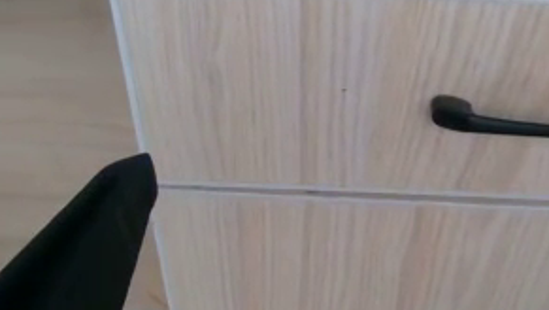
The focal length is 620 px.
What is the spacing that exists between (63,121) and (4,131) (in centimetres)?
9.7

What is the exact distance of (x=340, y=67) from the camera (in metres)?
0.30

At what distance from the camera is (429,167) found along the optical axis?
13.21 inches

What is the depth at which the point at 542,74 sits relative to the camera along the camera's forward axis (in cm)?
29.2

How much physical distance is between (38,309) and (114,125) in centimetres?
93.0

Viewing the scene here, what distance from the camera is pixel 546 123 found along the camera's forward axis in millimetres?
310

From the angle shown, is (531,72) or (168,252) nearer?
(531,72)

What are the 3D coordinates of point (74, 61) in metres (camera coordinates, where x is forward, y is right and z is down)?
(0.933, -0.274, -0.128)

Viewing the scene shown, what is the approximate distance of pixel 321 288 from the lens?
41.2 centimetres

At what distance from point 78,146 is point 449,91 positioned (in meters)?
0.82

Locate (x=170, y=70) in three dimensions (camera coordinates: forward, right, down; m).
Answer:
(0.312, -0.048, -0.039)

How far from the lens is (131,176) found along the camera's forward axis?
126 mm

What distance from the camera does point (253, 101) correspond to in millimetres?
319

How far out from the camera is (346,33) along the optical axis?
0.946 feet

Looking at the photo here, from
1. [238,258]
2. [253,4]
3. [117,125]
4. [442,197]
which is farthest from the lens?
[117,125]

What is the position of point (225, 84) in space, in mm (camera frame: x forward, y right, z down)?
(314, -22, -33)

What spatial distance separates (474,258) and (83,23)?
0.68m

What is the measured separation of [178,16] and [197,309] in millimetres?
223

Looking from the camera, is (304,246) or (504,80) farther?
(304,246)

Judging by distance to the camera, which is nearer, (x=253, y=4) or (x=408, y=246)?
(x=253, y=4)

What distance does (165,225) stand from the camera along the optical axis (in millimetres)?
386

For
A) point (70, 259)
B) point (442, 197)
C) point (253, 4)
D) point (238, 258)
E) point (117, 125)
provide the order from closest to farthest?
point (70, 259) < point (253, 4) < point (442, 197) < point (238, 258) < point (117, 125)

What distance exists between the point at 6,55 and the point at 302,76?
743mm
